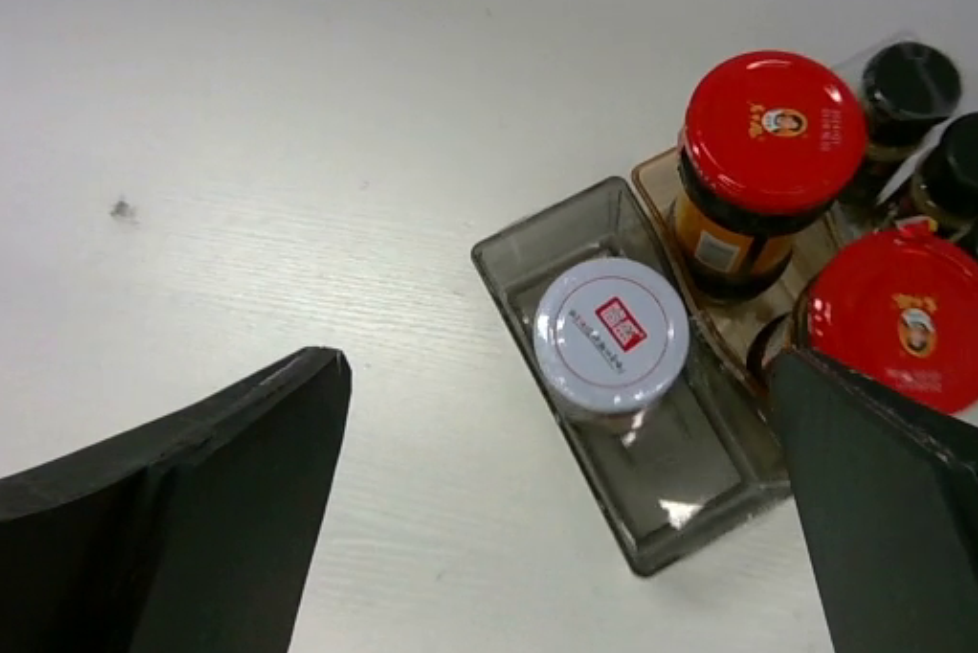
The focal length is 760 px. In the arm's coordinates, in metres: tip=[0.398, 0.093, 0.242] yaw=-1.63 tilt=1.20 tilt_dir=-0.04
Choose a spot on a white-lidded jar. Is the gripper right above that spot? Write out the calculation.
White-lidded jar: at (611, 328)
Where the gripper would land: (580, 465)
Offset right in the picture ≈ 0.014 m
Offset up in the picture ≈ 0.043 m
Picture right, in the arm's axes = (cos(yaw), sin(yaw)) = (cos(-1.63), sin(-1.63)) = (-0.059, -0.998)
Picture up, in the arm's axes = (-sin(yaw), cos(yaw)) = (0.998, -0.059)
Move = offset right * picture right + offset up * picture up = 0.014 * (-0.059, -0.998) + 0.043 * (0.998, -0.059) = (0.042, -0.017) m
Target = tip + move = (0.398, 0.093) + (0.042, -0.017) = (0.440, 0.076) m
Length of the move = sqrt(0.042^2 + (-0.017)^2) = 0.045 m
Lined up (within 0.02 m)? 0.045 >= 0.02, so no
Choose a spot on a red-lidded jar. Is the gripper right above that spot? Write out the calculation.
Red-lidded jar: at (774, 133)
Where the gripper would land: (580, 465)
Offset right in the picture ≈ 0.075 m
Offset up in the picture ≈ 0.106 m
Picture right, in the arm's axes = (cos(yaw), sin(yaw)) = (cos(-1.63), sin(-1.63)) = (-0.059, -0.998)
Picture up, in the arm's axes = (-sin(yaw), cos(yaw)) = (0.998, -0.059)
Move = offset right * picture right + offset up * picture up = 0.075 * (-0.059, -0.998) + 0.106 * (0.998, -0.059) = (0.101, -0.081) m
Target = tip + move = (0.398, 0.093) + (0.101, -0.081) = (0.499, 0.012) m
Length of the move = sqrt(0.101^2 + (-0.081)^2) = 0.129 m
Lined up (within 0.02 m)? 0.129 >= 0.02, so no
